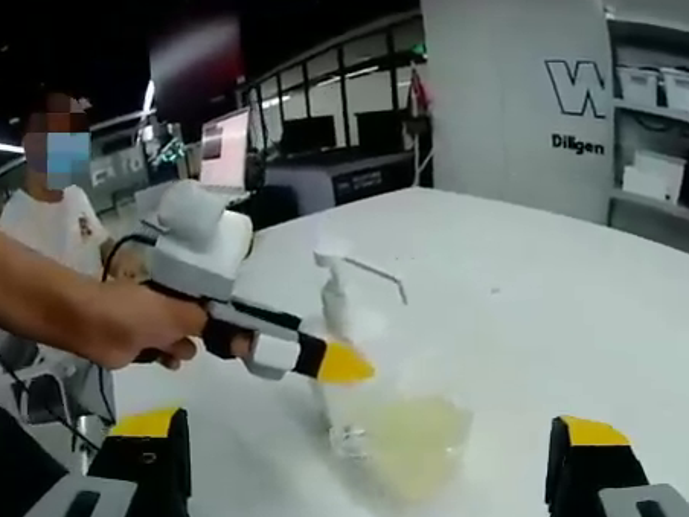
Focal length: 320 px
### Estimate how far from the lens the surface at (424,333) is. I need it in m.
Maybe 0.441 m.

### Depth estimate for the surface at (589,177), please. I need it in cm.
The surface at (589,177) sits about 197.1 cm away.

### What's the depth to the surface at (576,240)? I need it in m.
I'd say 0.682 m.

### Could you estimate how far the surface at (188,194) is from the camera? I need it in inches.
I'd estimate 7.7 in.

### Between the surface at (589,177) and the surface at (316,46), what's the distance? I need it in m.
I get 3.799 m.

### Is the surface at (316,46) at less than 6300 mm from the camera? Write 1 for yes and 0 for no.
1

